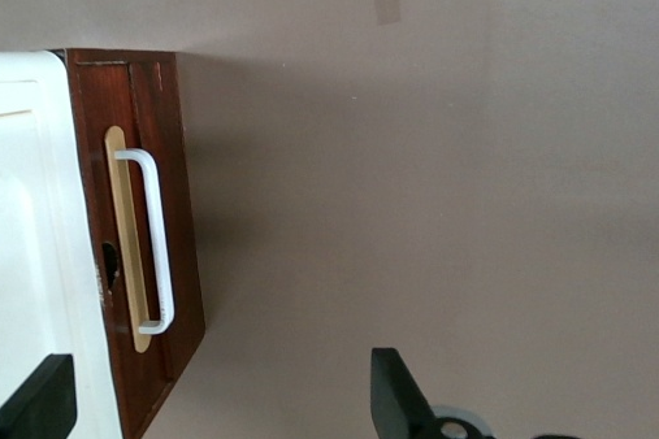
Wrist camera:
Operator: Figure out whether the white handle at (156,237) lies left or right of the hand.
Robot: Left, as far as I can tell.
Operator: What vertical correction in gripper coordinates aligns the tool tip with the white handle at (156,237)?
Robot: You'd move 4.6 centimetres down.
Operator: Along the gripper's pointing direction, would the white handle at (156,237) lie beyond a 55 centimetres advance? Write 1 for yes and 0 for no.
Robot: 0
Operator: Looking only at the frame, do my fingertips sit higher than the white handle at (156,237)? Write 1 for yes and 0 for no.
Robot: 0.
